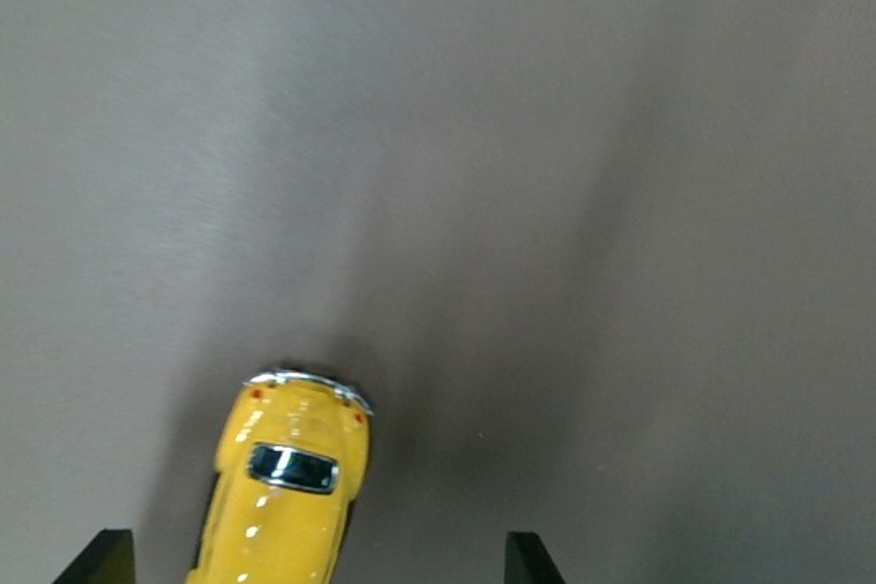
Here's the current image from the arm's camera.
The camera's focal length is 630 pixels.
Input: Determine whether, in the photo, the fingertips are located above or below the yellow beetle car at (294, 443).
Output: below
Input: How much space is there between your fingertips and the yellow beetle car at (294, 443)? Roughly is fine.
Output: 3 cm
